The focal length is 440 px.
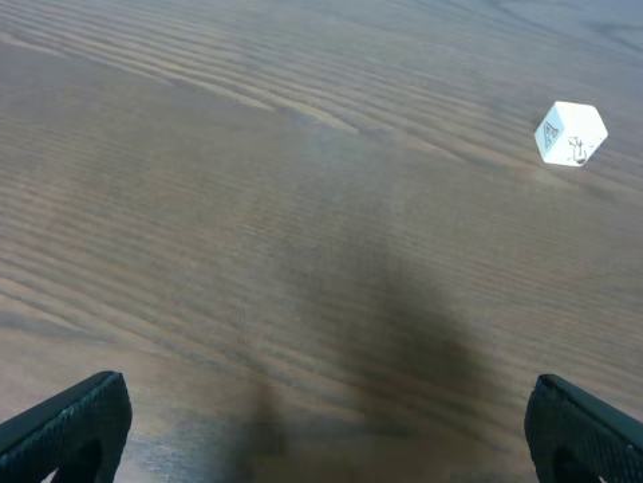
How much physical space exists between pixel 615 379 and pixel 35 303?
0.288 meters

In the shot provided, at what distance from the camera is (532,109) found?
0.339 metres

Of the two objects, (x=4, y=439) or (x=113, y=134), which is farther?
(x=113, y=134)

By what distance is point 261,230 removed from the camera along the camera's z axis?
0.243 meters

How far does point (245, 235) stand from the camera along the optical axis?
240 mm

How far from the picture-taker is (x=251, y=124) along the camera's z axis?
0.292m

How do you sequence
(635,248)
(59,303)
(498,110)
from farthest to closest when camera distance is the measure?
1. (498,110)
2. (635,248)
3. (59,303)

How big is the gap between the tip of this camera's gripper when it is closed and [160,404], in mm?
120

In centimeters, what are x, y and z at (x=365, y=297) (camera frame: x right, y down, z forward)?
(2.3, 2.9, 22.7)

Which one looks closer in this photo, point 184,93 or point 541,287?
point 541,287

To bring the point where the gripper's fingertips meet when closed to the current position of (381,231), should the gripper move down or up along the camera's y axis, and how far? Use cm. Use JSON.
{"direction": "up", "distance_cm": 4.0}

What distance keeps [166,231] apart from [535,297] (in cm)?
20.6

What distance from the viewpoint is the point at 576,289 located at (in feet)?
0.805

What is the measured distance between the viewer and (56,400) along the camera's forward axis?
77mm

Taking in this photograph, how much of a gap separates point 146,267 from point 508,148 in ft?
0.824

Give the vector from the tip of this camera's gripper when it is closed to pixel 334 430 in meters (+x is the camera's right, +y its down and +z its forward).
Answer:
(0.006, 0.048, 0.093)

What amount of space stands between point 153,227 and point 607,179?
0.302m

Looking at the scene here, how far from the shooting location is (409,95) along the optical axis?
1.081 ft

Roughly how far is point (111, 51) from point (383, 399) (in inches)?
12.00

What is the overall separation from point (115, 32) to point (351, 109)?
0.633ft

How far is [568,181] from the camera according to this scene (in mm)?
296

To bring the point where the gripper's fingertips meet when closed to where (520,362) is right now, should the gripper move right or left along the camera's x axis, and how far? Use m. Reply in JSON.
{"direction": "right", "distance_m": 0.100}

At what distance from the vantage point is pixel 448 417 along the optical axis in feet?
0.645

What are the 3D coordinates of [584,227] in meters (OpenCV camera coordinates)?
(0.167, -0.009, 0.273)

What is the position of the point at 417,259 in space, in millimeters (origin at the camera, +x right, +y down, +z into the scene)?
(54, 10, 245)

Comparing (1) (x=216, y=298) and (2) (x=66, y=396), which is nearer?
(2) (x=66, y=396)

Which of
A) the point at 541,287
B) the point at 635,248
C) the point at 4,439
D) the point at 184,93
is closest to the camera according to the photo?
the point at 4,439
